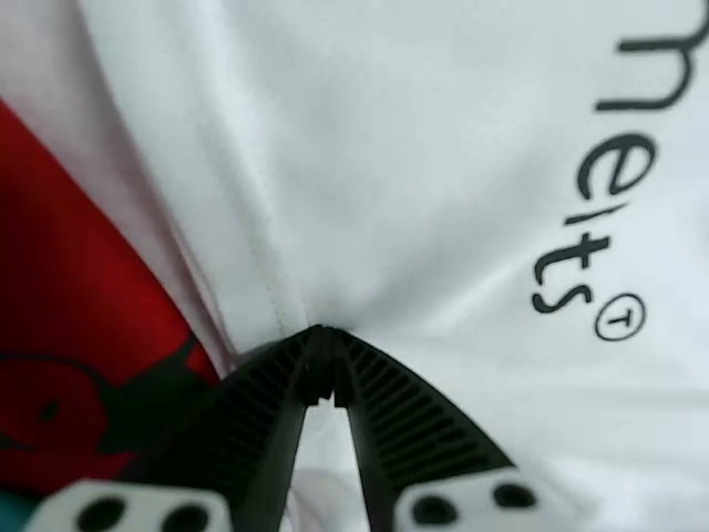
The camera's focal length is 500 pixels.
How far does the camera sit from the surface at [166, 84]? Roughly is fine. Spell it out. Answer: nine centimetres
Between the surface at [193, 343] and the surface at [196, 155], how far is it? Roughly is fine. Spell it out. Answer: five centimetres
Length of the straight line joining the surface at [561, 388] and the surface at [69, 453]? Roughly is fine. Spell it out. Answer: fourteen centimetres
Quick one: how much further out is the surface at [561, 388] than the surface at [264, 111]? Roughly is fine. Spell it out. Answer: six centimetres
What's the z-distance of the surface at [193, 343] from the camera? Roughly is fine. Spell it out. Answer: twelve centimetres
